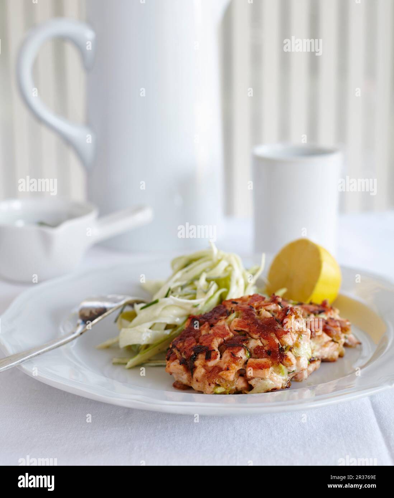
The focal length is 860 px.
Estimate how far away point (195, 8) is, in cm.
74.8
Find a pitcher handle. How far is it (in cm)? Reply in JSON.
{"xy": [28, 87], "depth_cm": 75.6}
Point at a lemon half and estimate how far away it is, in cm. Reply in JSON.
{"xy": [304, 272], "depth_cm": 63.6}
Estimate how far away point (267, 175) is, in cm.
74.3
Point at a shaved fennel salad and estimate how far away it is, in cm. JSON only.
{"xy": [181, 301], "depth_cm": 58.9}
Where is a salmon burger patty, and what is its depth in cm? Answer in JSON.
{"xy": [241, 347], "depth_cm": 52.4}
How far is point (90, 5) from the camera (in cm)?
75.7
